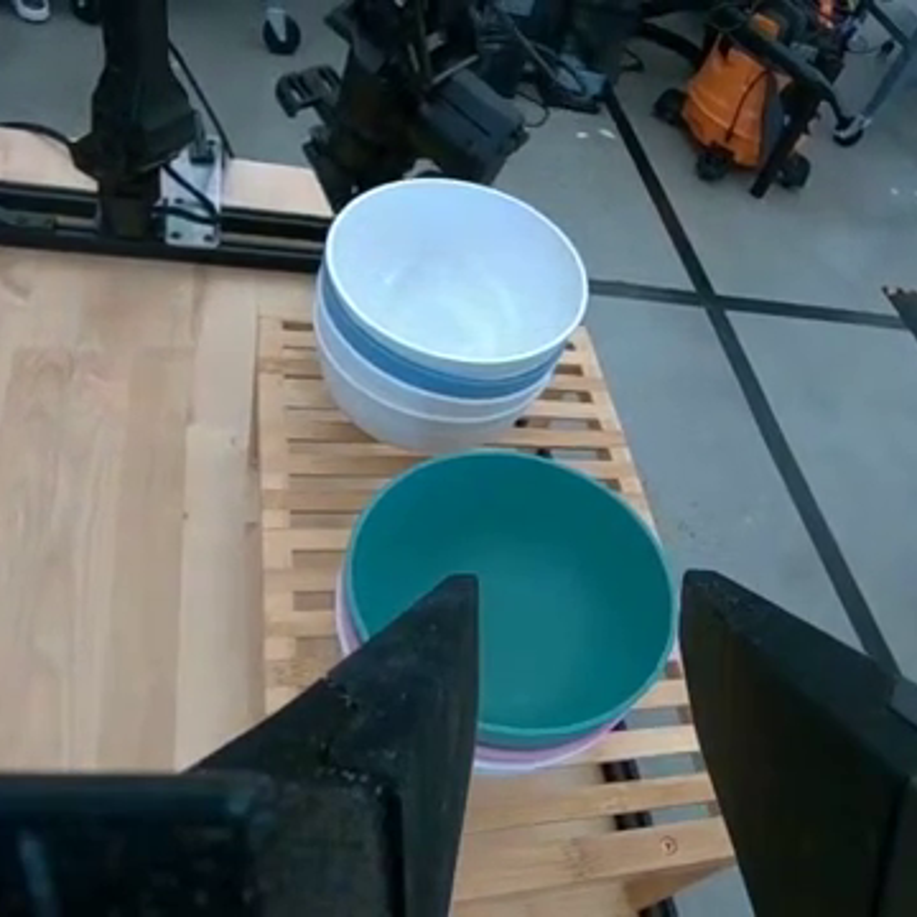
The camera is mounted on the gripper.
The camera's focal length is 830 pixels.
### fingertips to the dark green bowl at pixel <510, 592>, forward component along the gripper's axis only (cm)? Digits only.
26.7

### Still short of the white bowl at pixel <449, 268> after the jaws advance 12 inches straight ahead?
Yes.

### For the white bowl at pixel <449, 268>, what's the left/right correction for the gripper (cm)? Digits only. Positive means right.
-4.1

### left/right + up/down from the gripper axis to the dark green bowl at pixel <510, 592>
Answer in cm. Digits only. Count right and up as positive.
-0.4, -14.6

